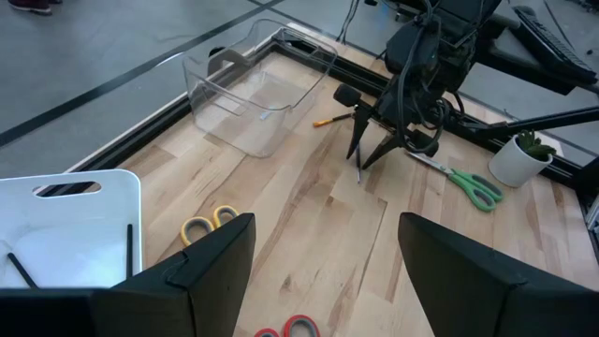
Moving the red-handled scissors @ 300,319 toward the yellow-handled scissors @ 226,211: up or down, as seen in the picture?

up

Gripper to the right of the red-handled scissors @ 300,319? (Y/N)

Y

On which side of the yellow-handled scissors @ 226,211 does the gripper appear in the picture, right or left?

right

